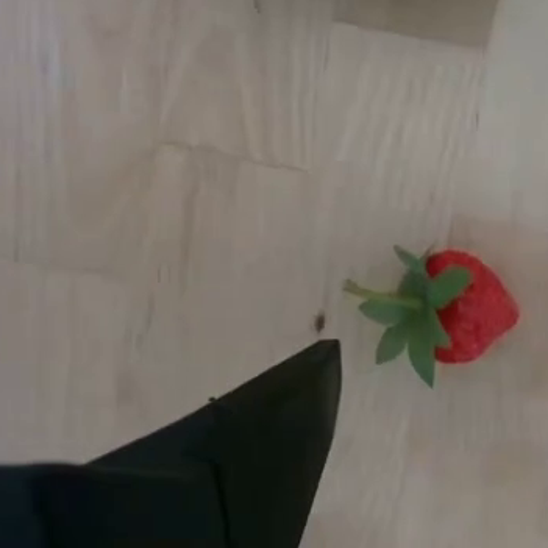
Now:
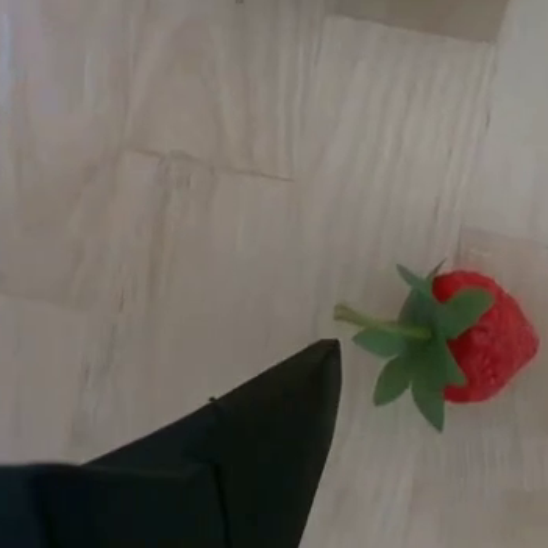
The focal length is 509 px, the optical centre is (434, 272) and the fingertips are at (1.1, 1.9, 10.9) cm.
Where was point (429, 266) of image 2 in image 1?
[424, 246]
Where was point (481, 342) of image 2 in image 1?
[466, 311]
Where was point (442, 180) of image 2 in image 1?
[437, 171]
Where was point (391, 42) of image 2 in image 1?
[391, 48]
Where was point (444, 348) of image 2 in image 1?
[433, 317]
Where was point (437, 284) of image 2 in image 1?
[430, 262]
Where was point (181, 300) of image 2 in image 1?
[210, 276]
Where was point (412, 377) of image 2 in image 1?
[408, 340]
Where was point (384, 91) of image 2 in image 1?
[386, 91]
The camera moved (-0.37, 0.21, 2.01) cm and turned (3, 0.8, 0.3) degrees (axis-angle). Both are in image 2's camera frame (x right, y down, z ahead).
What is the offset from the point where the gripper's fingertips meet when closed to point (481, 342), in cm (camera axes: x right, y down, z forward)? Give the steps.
In image 1: (466, 311)
Lens distortion: small
Without the rotation = (466, 311) rotated by (-3, -0.8, -0.3) degrees = (459, 338)
Disparity in x = 459 - 481 = -22 px
Pixels from centre = 459 - 434 = 25 px
Depth = (focal length * move right - pixels from centre * move ahead) / disparity = (509 * (-0.37) - 25 * 2.01) / (-22) = (-188.33 - 50.25) / (-22) = -238.58 / (-22) = 10.8 cm
Right of the camera = (x - centre x) * depth / focal length = (481 - 434) * 10.8 / 509 = 1.0 cm
Down from the camera = (y - centre y) * depth / focal length = (342 - 272) * 10.8 / 509 = 1.5 cm
From the fingertips = (right, down, depth) - fingertips = (1.0, 1.5, 10.8) - (1.1, 1.9, 10.9) = (-0.1, -0.4, -0.1) cm
Between the fingers? yes
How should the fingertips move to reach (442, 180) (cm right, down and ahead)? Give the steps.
In image 1: (437, 171)
Lens distortion: small
Without the rotation = (437, 171) rotated by (-3, -0.8, -0.3) degrees = (429, 198)
Disparity in y = 198 - 180 = 18 px
Pixels from centre = 198 - 272 = -74 px
Depth = (focal length * move down - pixels from centre * move ahead) / disparity = (509 * 0.21 - (-74) * 2.01) / 18 = (106.89 - (-148.74)) / 18 = 255.63 / 18 = 14.2 cm
Right of the camera = (x - centre x) * depth / focal length = (442 - 434) * 14.2 / 509 = 0.2 cm
Down from the camera = (y - centre y) * depth / focal length = (180 - 272) * 14.2 / 509 = -2.6 cm
From the fingertips = (right, down, depth) - fingertips = (0.2, -2.6, 14.2) - (1.1, 1.9, 10.9) = (-0.9, -4.5, 3.3) cm
Between the fingers? no
